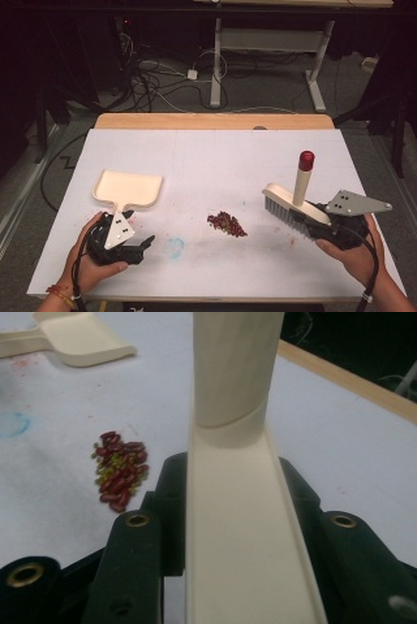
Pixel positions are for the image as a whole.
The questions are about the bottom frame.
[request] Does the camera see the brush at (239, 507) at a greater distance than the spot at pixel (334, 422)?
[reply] No
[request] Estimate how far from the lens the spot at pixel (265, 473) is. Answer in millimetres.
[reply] 87 millimetres
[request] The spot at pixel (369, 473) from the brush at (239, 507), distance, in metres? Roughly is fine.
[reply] 0.27 metres
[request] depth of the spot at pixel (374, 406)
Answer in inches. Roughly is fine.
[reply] 15 inches
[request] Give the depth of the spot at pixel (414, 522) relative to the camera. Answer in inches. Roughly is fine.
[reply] 10 inches
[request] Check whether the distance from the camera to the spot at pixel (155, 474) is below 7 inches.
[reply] No
